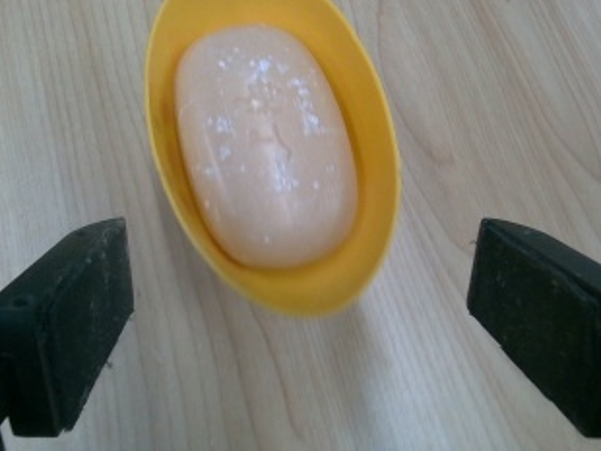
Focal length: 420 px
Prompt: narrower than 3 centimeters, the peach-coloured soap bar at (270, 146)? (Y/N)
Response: N

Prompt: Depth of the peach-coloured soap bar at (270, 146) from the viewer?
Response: Approx. 0.134 meters

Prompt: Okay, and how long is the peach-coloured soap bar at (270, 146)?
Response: Approx. 0.086 meters

